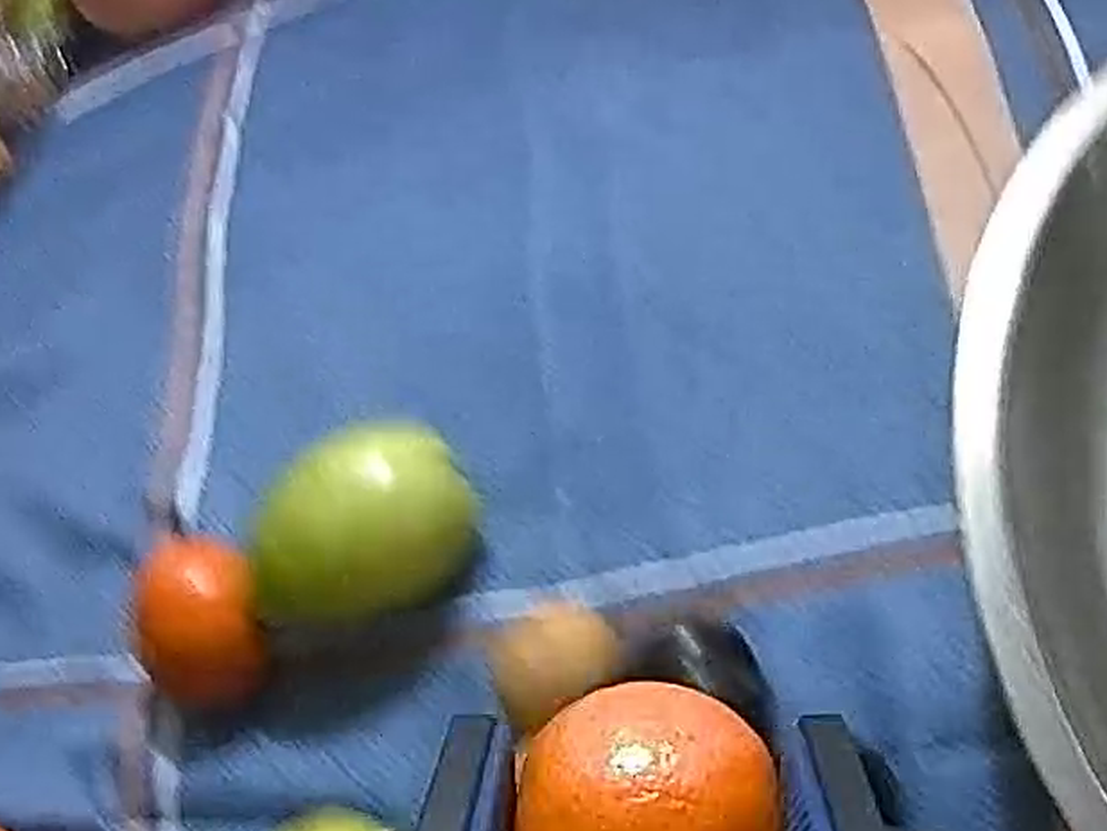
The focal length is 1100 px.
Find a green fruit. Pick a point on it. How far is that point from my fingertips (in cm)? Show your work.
Where the fingertips would meet: at (644, 768), depth ≈ 12.9 cm
Green fruit: at (366, 523), depth ≈ 21.3 cm
Ahead = object depth − fingertip depth = 21.3 − 12.9 = 8.4 cm
Right of the fingertips ≈ -5.4 cm
Down from the fingertips ≈ -2.5 cm
Distance = √(ahead² + right² + down²) = √(8.4² + (-5.4)² + (-2.5)²) = 10.3 cm
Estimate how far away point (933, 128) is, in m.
0.239
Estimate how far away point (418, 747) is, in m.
0.221
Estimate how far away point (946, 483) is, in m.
0.210
